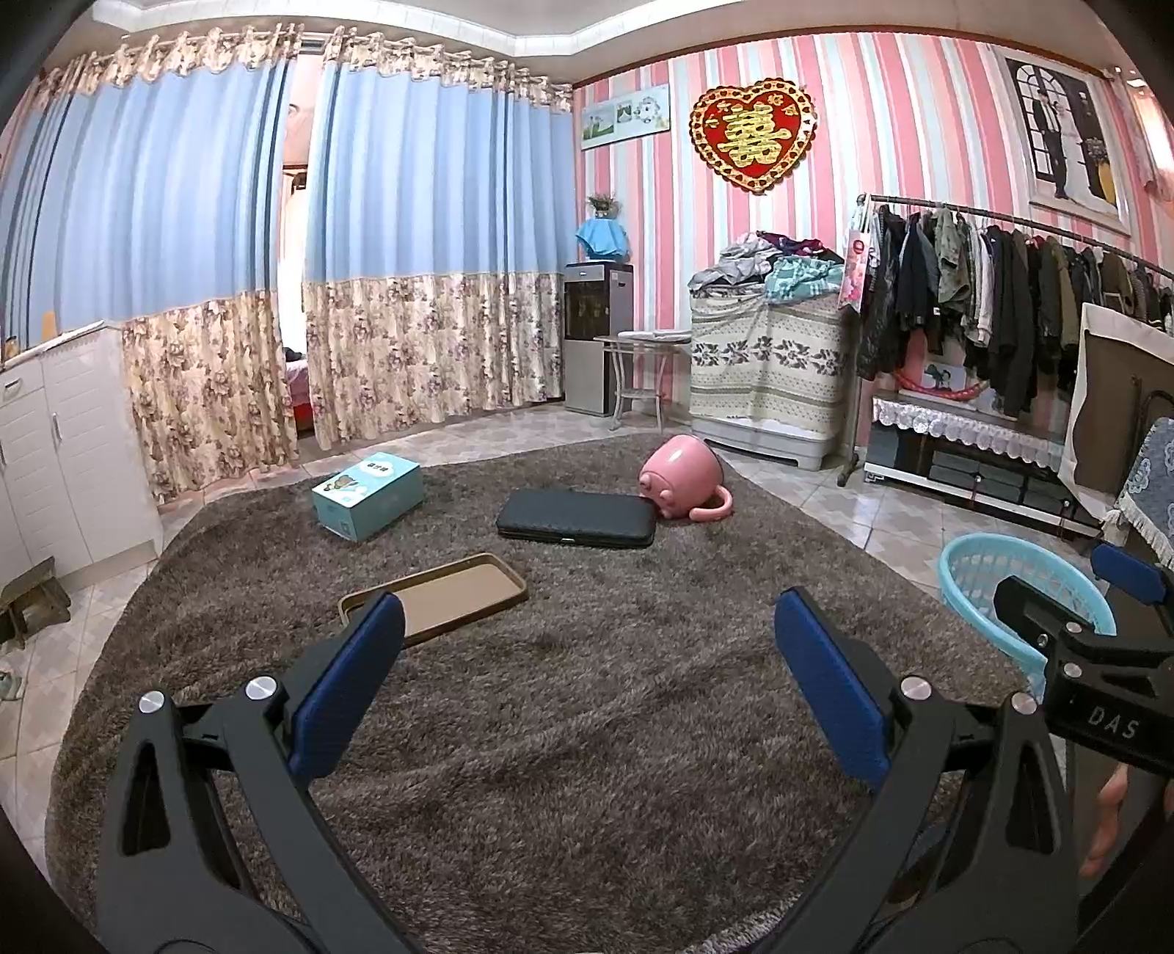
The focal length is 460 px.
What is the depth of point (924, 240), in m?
1.321
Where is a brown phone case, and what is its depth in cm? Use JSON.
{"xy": [439, 599], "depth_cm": 34.4}
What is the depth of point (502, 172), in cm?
249.8
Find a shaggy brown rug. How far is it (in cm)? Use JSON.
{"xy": [587, 696], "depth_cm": 25.1}
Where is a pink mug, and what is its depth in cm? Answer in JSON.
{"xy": [682, 481], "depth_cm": 45.7}
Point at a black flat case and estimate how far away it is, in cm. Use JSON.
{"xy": [577, 517], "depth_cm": 44.7}
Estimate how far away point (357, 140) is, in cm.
179.0
